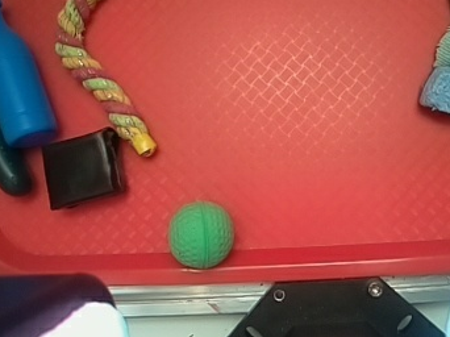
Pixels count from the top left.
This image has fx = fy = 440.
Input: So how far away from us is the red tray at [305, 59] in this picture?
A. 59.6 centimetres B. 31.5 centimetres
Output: B.
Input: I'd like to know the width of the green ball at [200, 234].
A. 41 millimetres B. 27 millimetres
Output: A.
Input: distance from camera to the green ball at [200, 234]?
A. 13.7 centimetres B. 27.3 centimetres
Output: B.
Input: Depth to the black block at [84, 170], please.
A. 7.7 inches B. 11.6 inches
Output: B.
